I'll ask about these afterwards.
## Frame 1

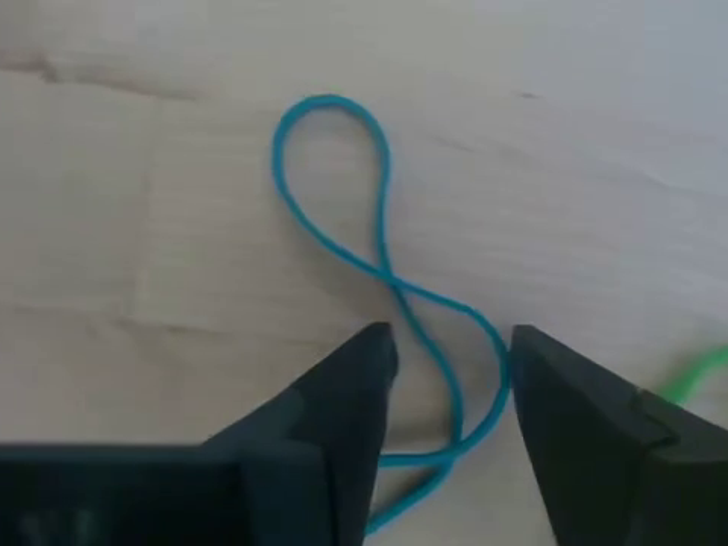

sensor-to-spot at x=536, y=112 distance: 9.4 cm
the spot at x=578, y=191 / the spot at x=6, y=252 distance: 10.7 cm
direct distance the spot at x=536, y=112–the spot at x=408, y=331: 5.0 cm
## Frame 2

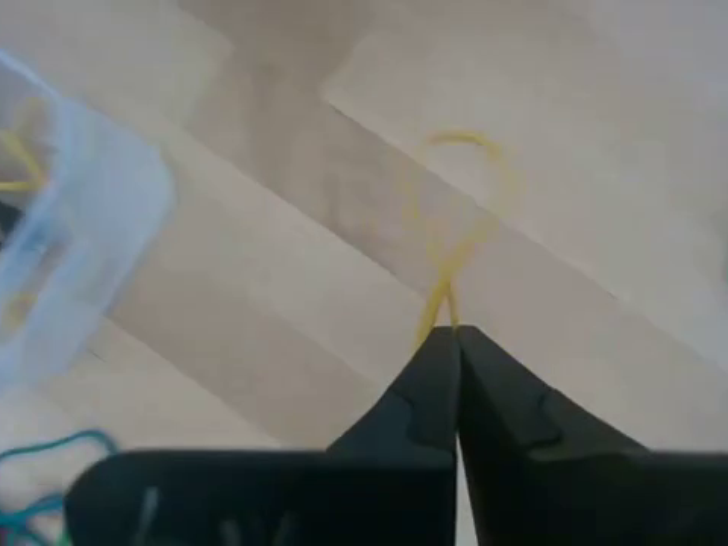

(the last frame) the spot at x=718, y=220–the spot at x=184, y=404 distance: 25.2 cm
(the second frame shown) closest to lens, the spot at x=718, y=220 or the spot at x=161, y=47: The spot at x=718, y=220
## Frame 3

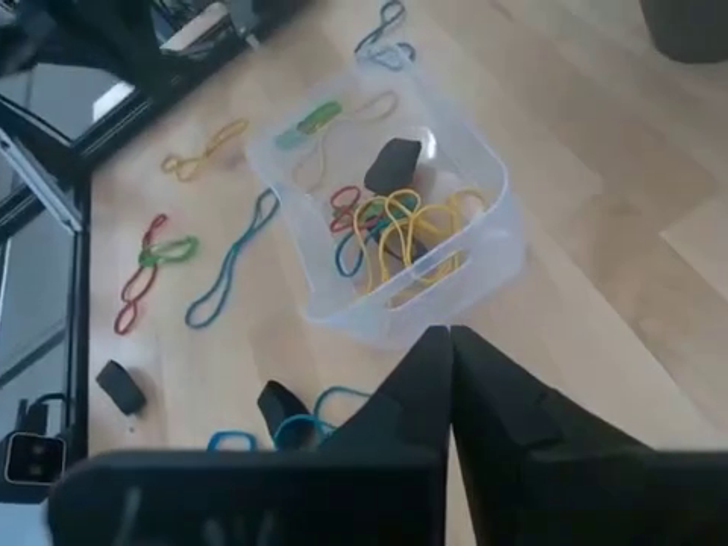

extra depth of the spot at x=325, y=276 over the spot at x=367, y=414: 32.7 cm
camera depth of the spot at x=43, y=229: 69.0 cm
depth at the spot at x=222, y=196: 51.7 cm
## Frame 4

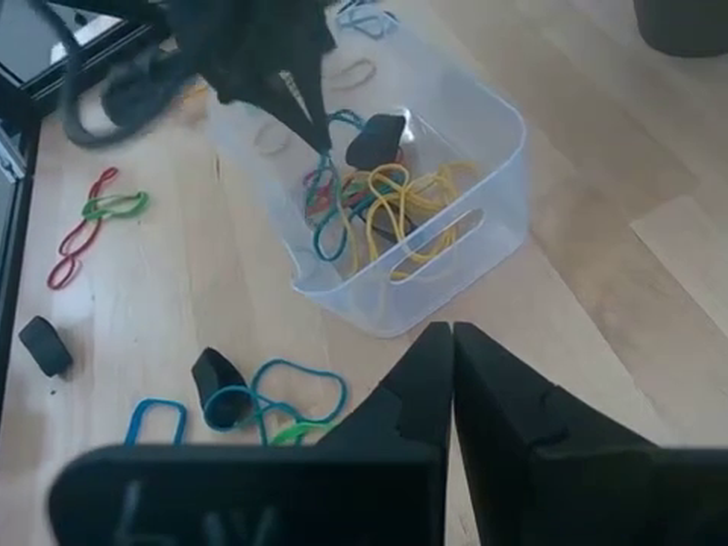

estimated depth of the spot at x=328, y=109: 43.1 cm
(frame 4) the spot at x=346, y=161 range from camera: 36.6 cm
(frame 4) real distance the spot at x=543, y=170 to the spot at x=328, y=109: 20.5 cm
